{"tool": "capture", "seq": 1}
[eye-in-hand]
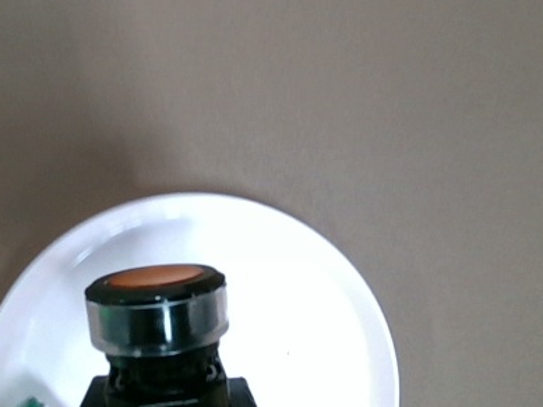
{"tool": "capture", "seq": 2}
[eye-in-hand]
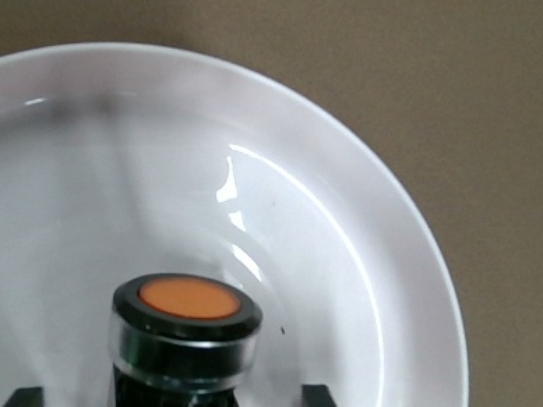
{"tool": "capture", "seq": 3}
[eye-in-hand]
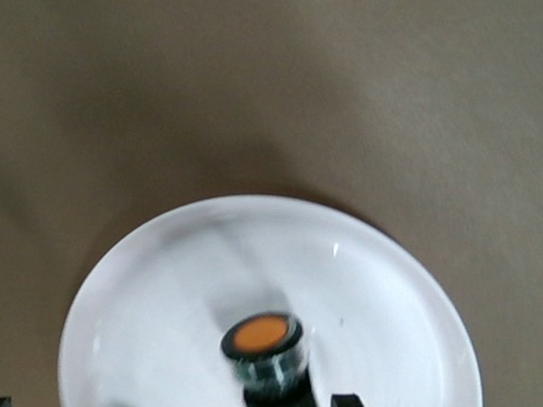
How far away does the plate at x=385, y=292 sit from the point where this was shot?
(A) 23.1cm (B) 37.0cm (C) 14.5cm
A
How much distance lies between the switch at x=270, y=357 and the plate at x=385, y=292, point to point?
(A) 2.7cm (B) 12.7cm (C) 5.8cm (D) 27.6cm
C
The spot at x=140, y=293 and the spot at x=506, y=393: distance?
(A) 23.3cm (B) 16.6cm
B
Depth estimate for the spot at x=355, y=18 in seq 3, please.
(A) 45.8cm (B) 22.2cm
B
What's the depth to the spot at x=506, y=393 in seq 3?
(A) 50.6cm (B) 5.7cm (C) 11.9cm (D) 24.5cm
D
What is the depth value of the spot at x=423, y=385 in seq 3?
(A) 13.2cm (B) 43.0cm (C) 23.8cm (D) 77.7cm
C
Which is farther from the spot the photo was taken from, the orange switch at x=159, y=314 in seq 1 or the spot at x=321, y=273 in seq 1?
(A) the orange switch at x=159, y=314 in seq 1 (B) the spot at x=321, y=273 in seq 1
B
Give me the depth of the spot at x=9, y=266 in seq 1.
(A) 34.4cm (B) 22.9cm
B
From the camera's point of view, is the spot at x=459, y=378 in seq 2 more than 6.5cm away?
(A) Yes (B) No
A
